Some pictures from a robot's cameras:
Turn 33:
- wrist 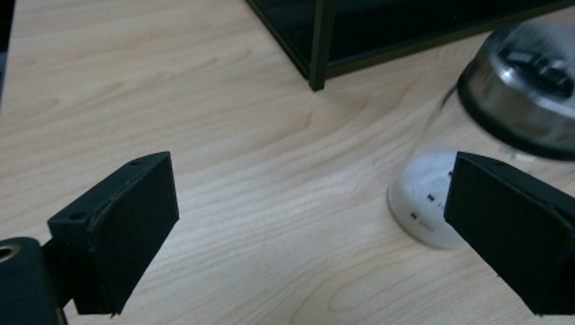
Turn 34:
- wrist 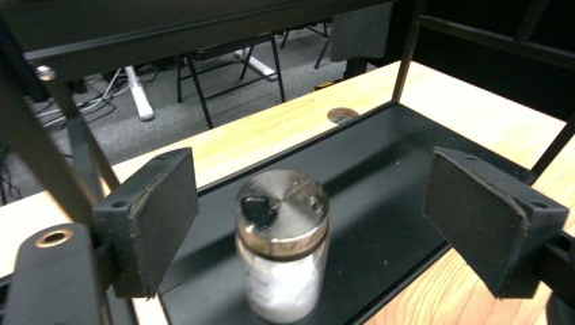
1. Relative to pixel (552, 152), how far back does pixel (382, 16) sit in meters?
0.899m.
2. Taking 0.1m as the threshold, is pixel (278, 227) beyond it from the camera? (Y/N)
Y.
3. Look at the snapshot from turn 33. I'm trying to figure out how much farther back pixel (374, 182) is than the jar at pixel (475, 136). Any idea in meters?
0.078m.
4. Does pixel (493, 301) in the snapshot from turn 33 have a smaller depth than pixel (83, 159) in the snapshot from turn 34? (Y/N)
Y.
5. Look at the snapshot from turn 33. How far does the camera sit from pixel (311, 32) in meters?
0.236m.
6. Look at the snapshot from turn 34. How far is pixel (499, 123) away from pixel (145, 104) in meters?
1.704m.
